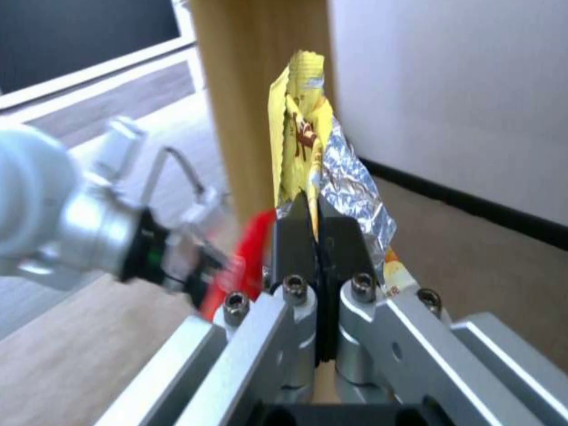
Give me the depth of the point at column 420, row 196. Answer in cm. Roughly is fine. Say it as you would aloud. One hundred twelve centimetres.
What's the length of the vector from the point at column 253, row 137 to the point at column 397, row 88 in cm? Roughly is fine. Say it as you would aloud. Sixty centimetres.
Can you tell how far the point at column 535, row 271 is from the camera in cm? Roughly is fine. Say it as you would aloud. Seventy-nine centimetres.
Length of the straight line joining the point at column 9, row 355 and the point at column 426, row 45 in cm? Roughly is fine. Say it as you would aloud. One hundred sixty-three centimetres.
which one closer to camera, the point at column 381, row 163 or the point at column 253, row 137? The point at column 253, row 137.
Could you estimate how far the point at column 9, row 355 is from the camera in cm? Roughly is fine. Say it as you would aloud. One hundred four centimetres.
